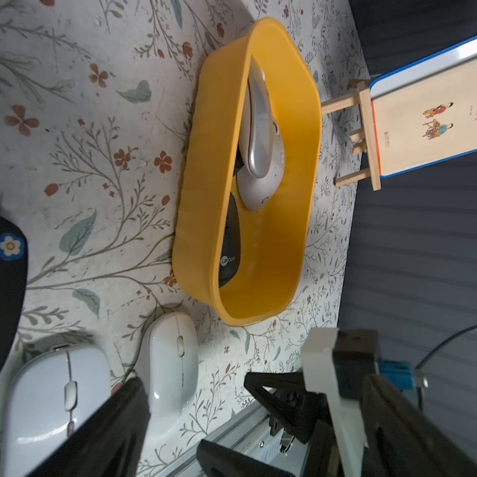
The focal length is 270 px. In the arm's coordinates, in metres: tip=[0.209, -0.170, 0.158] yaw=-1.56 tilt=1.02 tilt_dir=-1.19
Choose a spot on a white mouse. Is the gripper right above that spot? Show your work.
White mouse: at (60, 386)
Going straight down, the gripper lands at: (67, 302)
Offset right in the image ≈ -0.015 m
Offset up in the image ≈ -0.039 m
Image right, in the arm's axes = (cos(yaw), sin(yaw)) = (cos(-1.56), sin(-1.56)) = (0.011, -1.000)
Image up, in the arm's axes = (-sin(yaw), cos(yaw)) = (1.000, 0.011)
Move = offset right × image right + offset up × image up = -0.015 × (0.011, -1.000) + (-0.039) × (1.000, 0.011) = (-0.039, 0.015) m
Goal = tip + move = (0.209, -0.170) + (-0.039, 0.015) = (0.170, -0.155) m
Distance to move = √((-0.039)² + 0.015²) = 0.042 m
Lined up (within 0.02 m)? 0.042 ≥ 0.02, so no
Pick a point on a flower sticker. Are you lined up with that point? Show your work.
Flower sticker: at (10, 245)
Going straight down, the gripper lands at: (67, 302)
Offset right in the image ≈ -0.030 m
Offset up in the image ≈ 0.040 m
Image right, in the arm's axes = (cos(yaw), sin(yaw)) = (cos(-1.56), sin(-1.56)) = (0.011, -1.000)
Image up, in the arm's axes = (-sin(yaw), cos(yaw)) = (1.000, 0.011)
Move = offset right × image right + offset up × image up = -0.030 × (0.011, -1.000) + 0.040 × (1.000, 0.011) = (0.040, 0.030) m
Goal = tip + move = (0.209, -0.170) + (0.040, 0.030) = (0.249, -0.140) m
Distance to move = √(0.040² + 0.030²) = 0.050 m
Lined up (within 0.02 m)? 0.050 ≥ 0.02, so no
